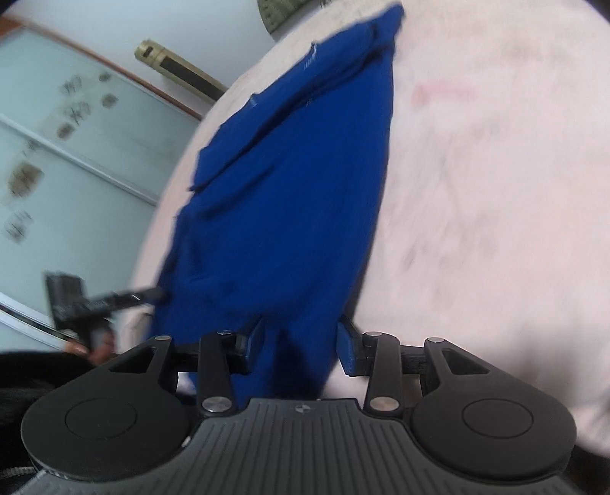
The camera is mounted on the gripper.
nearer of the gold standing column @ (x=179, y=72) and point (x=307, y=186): point (x=307, y=186)
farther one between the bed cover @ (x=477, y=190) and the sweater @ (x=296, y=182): the sweater
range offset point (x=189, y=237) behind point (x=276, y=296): 18.0 cm
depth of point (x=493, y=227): 11.2 cm
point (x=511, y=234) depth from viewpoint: 10.4 cm
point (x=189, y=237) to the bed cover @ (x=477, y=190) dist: 33.4 cm
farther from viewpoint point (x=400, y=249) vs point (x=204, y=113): point (x=204, y=113)
